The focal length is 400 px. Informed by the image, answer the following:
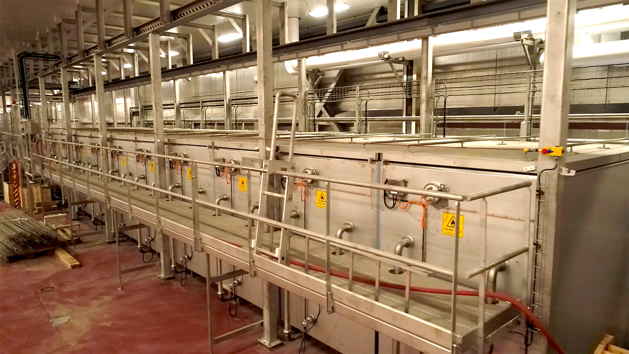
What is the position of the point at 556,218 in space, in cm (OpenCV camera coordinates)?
(134, 23, 218)

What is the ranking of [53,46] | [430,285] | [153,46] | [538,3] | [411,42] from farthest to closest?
[53,46] → [411,42] → [153,46] → [538,3] → [430,285]

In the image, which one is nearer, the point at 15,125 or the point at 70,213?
the point at 70,213

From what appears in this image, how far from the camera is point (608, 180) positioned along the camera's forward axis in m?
2.71

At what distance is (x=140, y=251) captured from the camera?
7.40 m

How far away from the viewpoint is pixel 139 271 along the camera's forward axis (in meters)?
6.57

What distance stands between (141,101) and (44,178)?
224 inches

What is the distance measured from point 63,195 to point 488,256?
1064 centimetres

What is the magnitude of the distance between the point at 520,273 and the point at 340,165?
1509 millimetres

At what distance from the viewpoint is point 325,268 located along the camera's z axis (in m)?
2.89

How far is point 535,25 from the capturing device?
5285mm

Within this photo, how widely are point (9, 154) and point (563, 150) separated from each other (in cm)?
1591

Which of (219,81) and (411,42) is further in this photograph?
(219,81)

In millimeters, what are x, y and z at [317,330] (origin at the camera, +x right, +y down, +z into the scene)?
(35, 1553, 4004)

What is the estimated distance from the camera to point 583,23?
5.26 m

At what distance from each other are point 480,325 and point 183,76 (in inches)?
329

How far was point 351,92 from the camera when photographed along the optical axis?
33.6 feet

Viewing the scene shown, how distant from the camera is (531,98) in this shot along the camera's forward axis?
501 centimetres

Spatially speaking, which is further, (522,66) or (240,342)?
(522,66)

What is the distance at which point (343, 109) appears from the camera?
10562mm

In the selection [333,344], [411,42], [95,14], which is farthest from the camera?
[95,14]

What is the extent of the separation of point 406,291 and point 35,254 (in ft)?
24.9

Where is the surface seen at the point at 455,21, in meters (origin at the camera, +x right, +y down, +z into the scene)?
(1.36, -1.50, 3.81)
